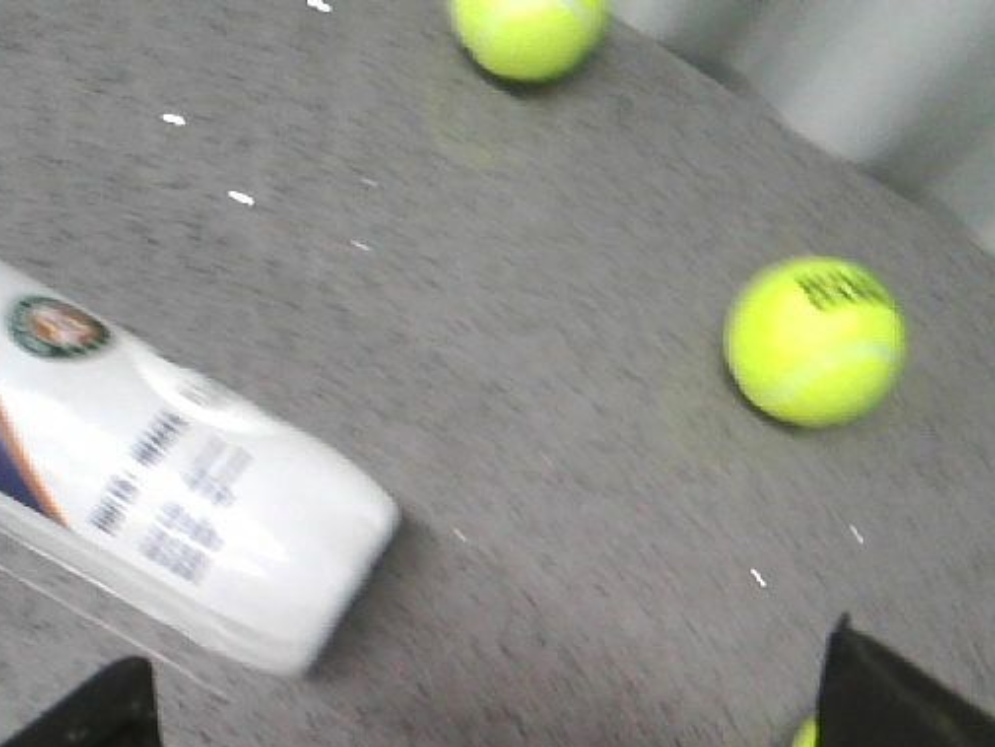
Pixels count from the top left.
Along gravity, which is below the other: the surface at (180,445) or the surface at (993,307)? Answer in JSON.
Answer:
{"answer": "surface at (993,307)"}
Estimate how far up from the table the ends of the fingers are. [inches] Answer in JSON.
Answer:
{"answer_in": 9.0}
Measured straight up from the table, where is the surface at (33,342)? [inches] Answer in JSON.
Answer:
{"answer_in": 2.8}
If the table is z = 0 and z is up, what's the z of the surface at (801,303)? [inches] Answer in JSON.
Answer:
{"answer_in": 2.2}
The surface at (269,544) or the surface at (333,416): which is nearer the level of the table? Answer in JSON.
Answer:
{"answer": "surface at (333,416)"}
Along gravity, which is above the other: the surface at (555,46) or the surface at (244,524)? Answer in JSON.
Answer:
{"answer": "surface at (244,524)"}
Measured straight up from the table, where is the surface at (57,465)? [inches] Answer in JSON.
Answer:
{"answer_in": 2.7}
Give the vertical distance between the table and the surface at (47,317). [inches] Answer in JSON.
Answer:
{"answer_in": 2.6}
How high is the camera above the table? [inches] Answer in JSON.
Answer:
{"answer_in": 13.5}
